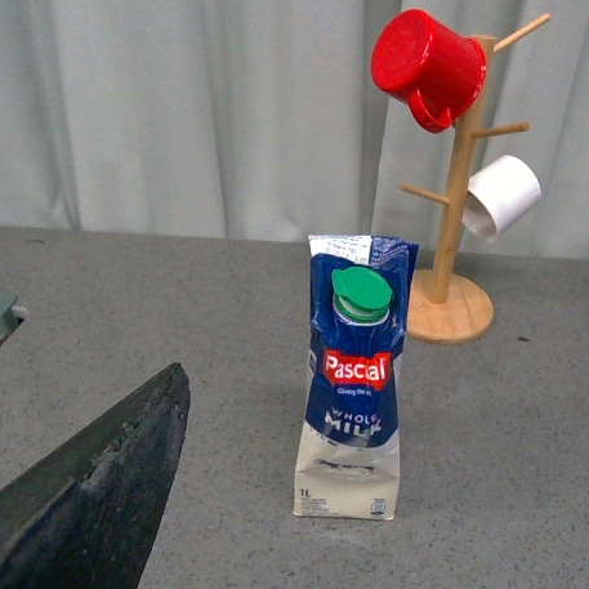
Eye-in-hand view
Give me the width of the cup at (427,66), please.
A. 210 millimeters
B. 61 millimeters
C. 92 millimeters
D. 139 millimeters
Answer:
C
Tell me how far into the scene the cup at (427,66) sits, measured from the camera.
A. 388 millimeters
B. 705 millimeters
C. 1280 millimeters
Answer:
A
